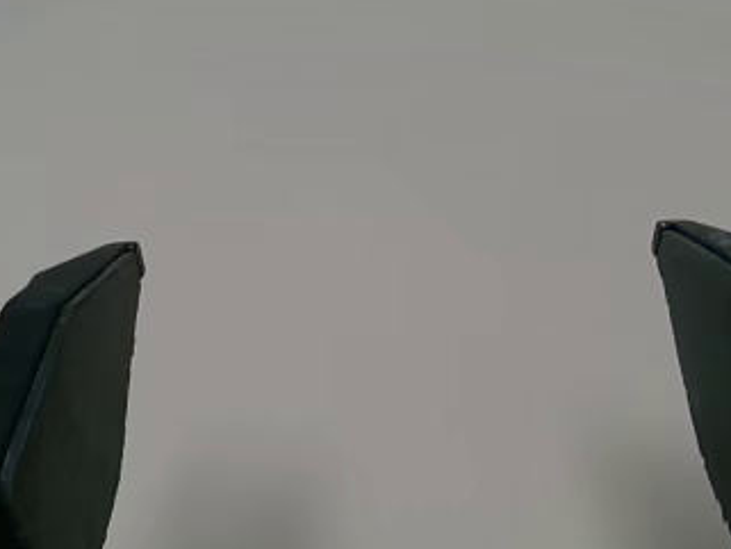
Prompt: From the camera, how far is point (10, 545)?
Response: It's roughly 3.1 in from the lens.

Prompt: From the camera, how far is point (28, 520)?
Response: It's roughly 3.1 in from the lens.

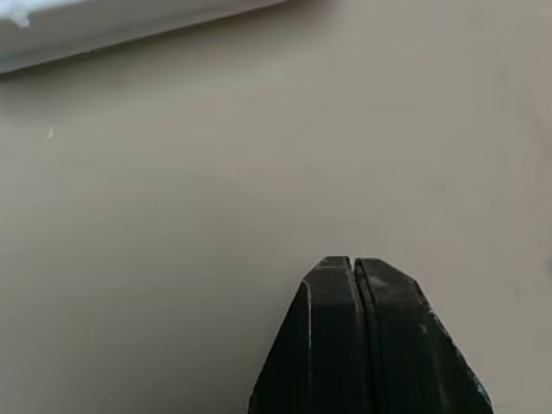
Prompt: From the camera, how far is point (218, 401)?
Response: It's roughly 4.9 in from the lens.

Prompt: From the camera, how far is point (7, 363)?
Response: It's roughly 4.4 in from the lens.

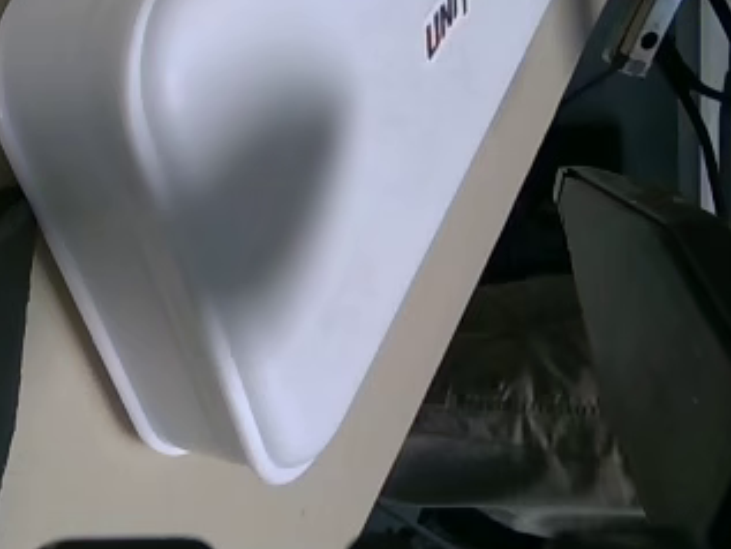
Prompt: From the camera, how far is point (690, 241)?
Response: It's roughly 4.1 in from the lens.

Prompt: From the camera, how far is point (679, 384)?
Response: It's roughly 3.9 in from the lens.

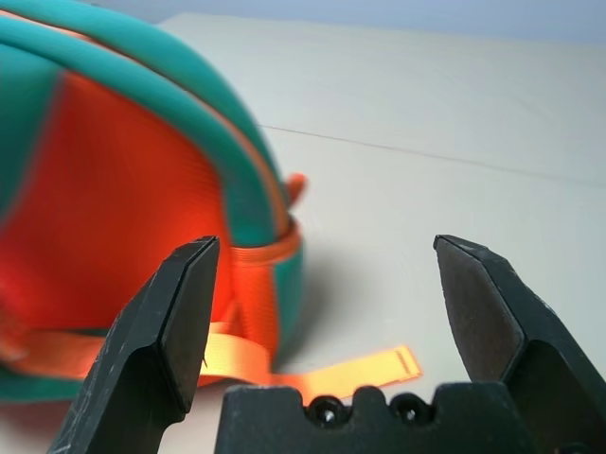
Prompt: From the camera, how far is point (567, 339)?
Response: It's roughly 3.0 in from the lens.

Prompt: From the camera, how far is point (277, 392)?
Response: It's roughly 2.5 in from the lens.

